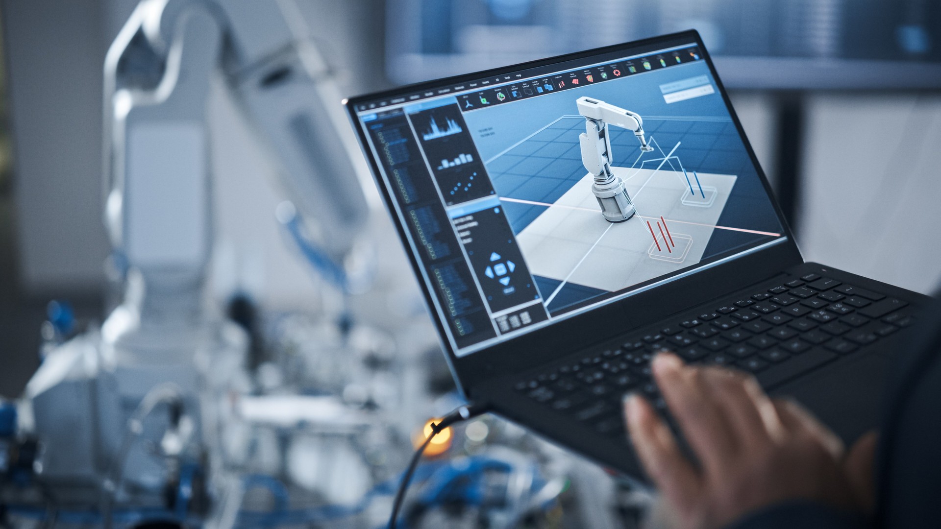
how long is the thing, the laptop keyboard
26.9 cm

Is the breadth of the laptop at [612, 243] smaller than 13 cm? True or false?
false

